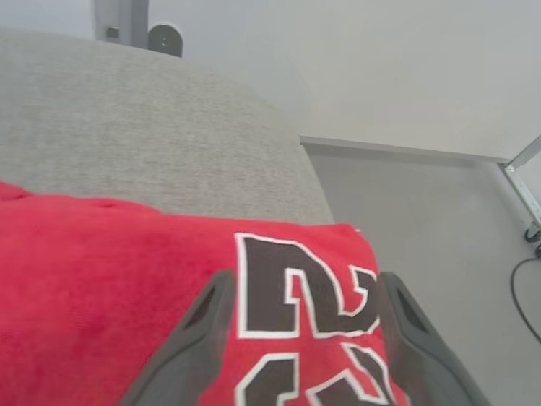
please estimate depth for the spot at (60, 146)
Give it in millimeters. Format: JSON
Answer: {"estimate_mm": 205}
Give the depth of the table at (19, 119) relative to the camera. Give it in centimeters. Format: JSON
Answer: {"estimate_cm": 20.9}
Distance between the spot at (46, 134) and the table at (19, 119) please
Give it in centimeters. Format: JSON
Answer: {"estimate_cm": 1.7}
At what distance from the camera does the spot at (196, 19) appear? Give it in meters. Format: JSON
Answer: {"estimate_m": 0.501}
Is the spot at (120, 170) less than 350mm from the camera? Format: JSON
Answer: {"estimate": true}
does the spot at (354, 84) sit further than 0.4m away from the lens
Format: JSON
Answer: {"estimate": true}
